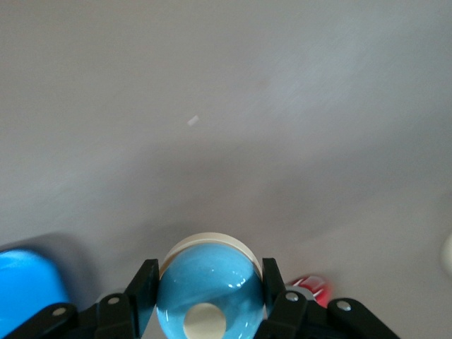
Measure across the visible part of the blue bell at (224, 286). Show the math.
True size ≈ 5.2 cm
Edges: (159, 286), (262, 286)
Apparent size = 262 − 159 = 103 px
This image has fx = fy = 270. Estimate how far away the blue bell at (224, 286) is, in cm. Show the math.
Distance = focal length × true size / apparent size = 270 × 5.2 / 103 = 13.6 cm
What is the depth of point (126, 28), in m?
0.24
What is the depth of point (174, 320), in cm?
12.8
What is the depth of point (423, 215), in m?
0.25
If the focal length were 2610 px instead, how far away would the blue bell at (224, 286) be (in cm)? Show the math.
Distance = focal length × true size / apparent size = 2610 × 5.2 / 103 = 131.8 cm
